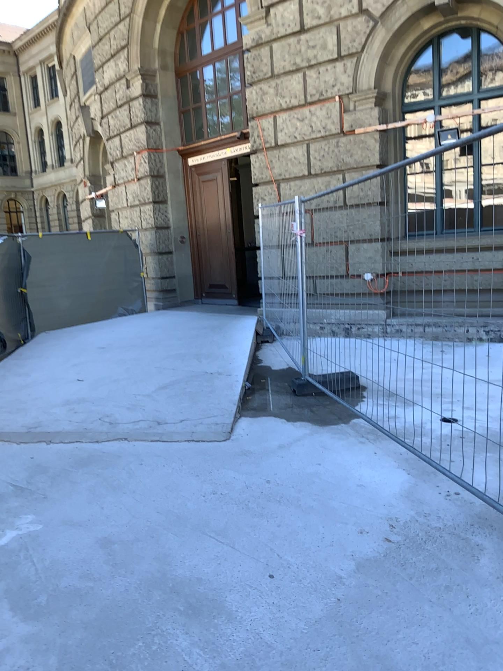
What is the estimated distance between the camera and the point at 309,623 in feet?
7.09

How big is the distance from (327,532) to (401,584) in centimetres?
53

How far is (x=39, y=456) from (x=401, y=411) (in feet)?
9.64

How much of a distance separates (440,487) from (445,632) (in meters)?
1.34

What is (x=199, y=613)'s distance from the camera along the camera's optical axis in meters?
2.25

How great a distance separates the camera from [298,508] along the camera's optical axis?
10.3 feet

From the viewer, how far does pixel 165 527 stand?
9.82 ft

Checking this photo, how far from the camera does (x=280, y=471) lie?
3.70 m

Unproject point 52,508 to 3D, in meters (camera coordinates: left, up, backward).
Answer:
(1.18, -1.03, -3.30)

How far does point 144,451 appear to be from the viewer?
4.23 m

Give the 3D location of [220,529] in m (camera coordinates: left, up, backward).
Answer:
(0.17, -1.03, -2.94)

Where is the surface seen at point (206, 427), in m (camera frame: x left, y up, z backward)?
(0.38, -0.78, -4.65)

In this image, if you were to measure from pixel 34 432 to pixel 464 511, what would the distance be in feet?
11.3

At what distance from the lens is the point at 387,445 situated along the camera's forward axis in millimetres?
4160

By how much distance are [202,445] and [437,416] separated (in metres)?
1.88

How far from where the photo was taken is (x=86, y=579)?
8.31 feet

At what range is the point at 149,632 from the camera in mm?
2152
